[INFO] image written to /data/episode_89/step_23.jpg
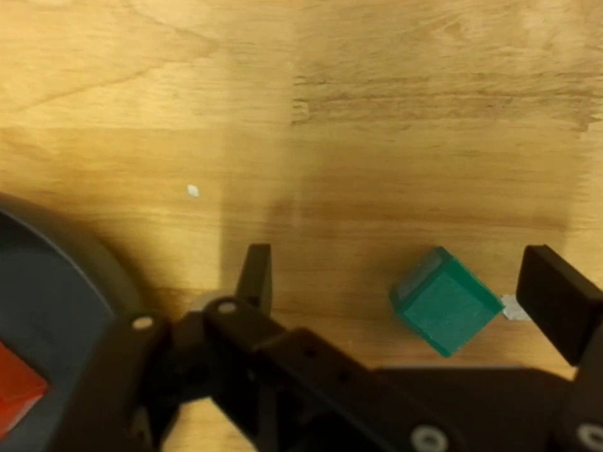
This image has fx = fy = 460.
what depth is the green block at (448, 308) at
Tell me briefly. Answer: Depth: 19.3 centimeters.
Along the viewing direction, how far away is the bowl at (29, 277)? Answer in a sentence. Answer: It's about 23.4 centimeters away.
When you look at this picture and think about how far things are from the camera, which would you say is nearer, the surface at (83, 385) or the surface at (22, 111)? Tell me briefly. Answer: Closer: the surface at (83, 385)
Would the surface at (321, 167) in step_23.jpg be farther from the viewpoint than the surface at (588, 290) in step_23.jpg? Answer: yes
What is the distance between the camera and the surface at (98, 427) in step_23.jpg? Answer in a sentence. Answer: It's about 7.8 centimeters away.
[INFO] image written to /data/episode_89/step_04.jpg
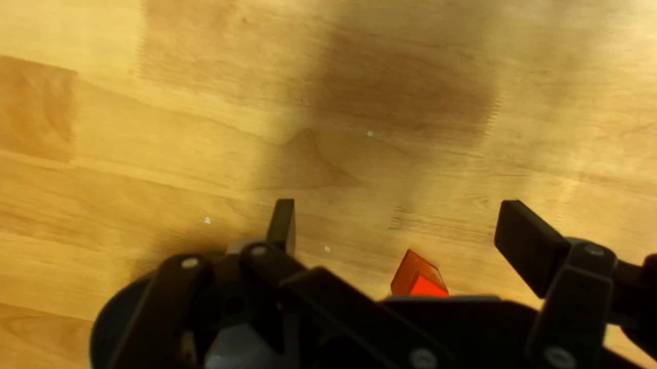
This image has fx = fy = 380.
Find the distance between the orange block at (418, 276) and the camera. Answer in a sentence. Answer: I'd estimate 28.7 centimeters.
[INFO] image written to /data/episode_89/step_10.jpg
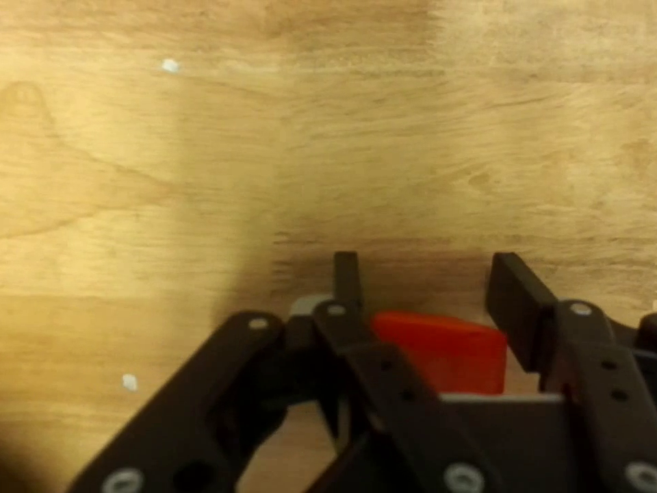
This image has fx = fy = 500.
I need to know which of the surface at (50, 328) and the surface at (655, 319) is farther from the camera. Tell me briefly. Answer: The surface at (50, 328), I'd say.
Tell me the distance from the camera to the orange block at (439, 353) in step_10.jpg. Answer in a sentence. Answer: I'd say 15.0 centimeters.
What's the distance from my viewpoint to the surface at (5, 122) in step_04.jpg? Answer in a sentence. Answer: I'd estimate 30.2 centimeters.
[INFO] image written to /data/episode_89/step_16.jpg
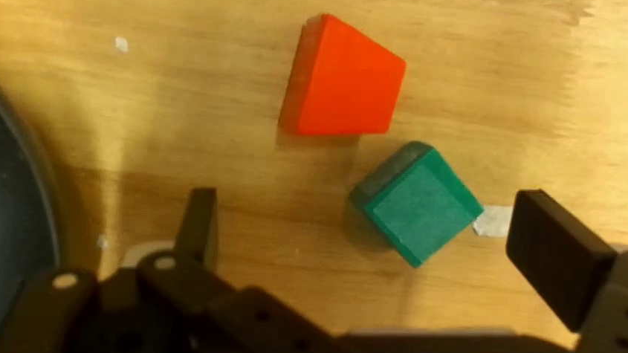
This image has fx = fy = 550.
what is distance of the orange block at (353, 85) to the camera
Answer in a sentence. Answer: That's 17.6 centimeters.
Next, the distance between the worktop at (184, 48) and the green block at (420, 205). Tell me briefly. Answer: About 10.6 centimeters.
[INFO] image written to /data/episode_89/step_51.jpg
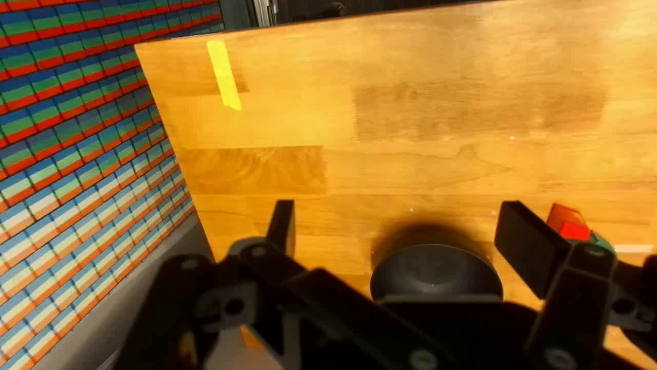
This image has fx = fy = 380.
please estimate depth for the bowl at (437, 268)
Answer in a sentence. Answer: The depth is 55.8 centimeters.
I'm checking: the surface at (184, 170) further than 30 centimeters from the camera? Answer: yes
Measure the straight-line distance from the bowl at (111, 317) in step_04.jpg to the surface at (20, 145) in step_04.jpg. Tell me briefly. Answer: Best guess: 16.0 centimeters.
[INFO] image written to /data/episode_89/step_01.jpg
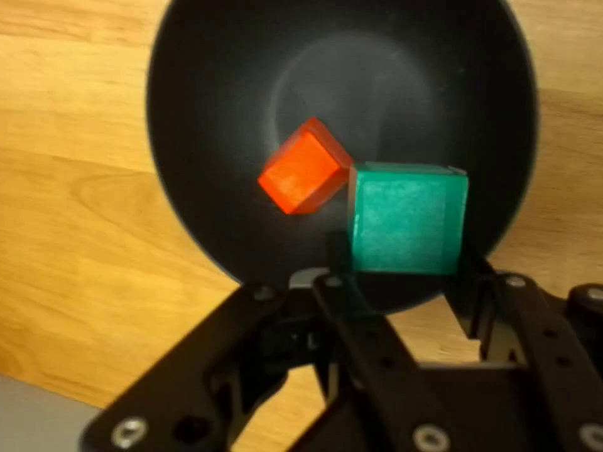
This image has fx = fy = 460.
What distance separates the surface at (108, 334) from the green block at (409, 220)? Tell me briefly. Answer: 31.3 centimeters
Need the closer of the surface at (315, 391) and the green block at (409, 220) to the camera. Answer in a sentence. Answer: The closer one is the green block at (409, 220).
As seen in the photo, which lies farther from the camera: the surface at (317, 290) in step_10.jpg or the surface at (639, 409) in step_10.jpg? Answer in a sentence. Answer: That would be the surface at (317, 290) in step_10.jpg.
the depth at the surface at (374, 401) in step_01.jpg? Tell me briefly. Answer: Maybe 7.5 centimeters.
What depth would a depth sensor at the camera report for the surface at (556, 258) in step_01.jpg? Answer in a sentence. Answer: The depth is 24.3 centimeters.
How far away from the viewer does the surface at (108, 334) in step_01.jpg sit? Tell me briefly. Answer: Looks like 37.9 centimeters.
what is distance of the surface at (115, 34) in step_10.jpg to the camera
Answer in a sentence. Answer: I'd estimate 16.9 centimeters.
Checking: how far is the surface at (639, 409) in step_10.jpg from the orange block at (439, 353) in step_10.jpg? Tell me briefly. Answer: 7.0 centimeters
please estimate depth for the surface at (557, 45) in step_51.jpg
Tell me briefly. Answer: Estimated at 37.8 centimeters.
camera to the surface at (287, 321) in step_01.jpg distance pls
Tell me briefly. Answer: 11.6 centimeters or so.
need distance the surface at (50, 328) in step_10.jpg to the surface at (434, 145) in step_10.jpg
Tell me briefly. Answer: Roughly 14.3 centimeters.
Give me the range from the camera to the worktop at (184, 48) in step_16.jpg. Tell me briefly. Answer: Roughly 20.4 centimeters.
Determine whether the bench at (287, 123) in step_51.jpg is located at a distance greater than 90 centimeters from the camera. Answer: no
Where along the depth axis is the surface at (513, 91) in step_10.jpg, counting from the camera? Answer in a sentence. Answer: That's 16.8 centimeters.
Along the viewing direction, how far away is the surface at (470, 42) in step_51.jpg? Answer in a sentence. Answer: It's 39.4 centimeters away.
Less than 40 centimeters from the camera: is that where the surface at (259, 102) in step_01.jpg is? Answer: yes
